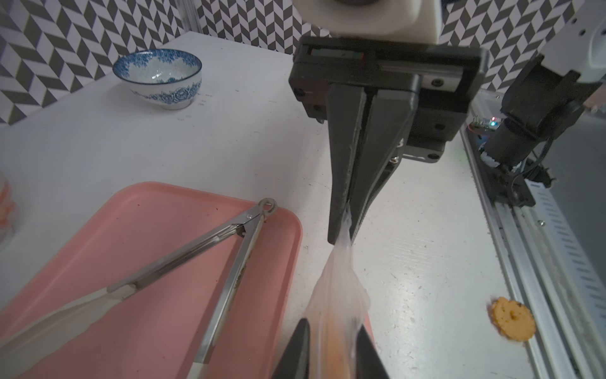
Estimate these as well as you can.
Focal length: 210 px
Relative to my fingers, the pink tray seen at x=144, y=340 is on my left.
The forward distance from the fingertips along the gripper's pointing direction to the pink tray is 5.4 centimeters.
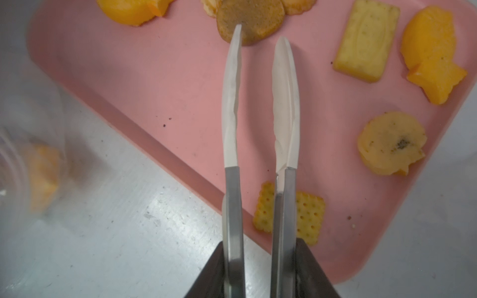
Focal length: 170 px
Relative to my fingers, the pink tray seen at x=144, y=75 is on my left.
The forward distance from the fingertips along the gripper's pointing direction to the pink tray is 9.1 centimeters.
